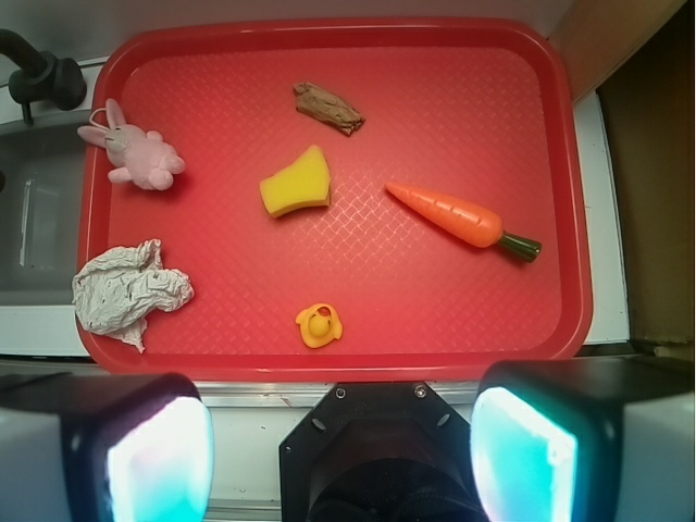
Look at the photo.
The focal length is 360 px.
The range from the camera to the red tray at (326, 359) is 12 inches.
The photo places the carrot at (449, 216) at a depth of 12 inches.
The camera depth at pixel (166, 345) is 13 inches.
Taking depth into account, the carrot at (449, 216) and the red tray at (326, 359) are 6 inches apart.
